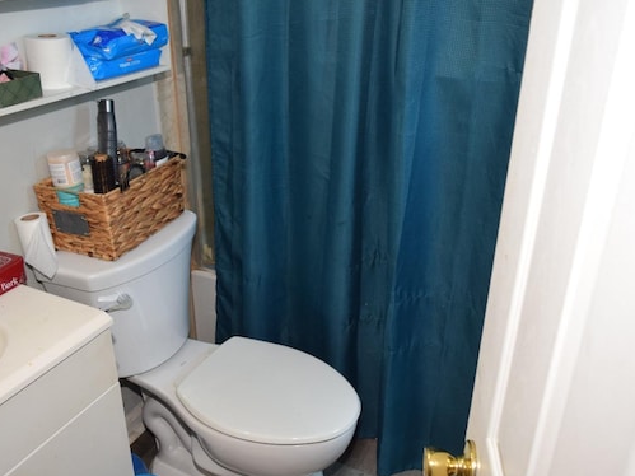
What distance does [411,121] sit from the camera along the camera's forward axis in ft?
4.57

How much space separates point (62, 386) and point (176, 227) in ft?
2.03

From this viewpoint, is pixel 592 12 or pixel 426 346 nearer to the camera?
pixel 592 12

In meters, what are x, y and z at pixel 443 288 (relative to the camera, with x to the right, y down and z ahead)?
(0.34, 0.13, 1.59)

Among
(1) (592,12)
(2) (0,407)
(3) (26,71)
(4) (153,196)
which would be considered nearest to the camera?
(1) (592,12)

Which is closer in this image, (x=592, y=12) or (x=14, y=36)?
(x=592, y=12)

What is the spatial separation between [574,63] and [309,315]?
1361 mm

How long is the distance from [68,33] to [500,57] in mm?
975

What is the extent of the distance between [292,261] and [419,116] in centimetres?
57

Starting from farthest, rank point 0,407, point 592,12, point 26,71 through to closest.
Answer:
point 26,71 > point 0,407 > point 592,12

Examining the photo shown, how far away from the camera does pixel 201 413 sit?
4.61 feet

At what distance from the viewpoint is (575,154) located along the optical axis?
480 millimetres

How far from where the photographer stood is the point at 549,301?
1.71ft

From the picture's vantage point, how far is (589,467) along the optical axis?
441 mm

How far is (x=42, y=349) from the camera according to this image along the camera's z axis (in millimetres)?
1046

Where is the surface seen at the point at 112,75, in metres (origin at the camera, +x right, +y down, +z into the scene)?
(-0.48, -0.38, 1.40)

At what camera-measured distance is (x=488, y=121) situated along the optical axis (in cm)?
139

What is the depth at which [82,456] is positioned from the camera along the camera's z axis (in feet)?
3.78

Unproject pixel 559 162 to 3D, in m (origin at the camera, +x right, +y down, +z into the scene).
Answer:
(0.21, -0.07, 0.52)

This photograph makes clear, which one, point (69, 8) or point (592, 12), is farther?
point (69, 8)

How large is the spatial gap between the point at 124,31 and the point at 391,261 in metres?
0.86

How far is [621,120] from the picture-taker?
403 mm

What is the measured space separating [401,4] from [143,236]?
83cm
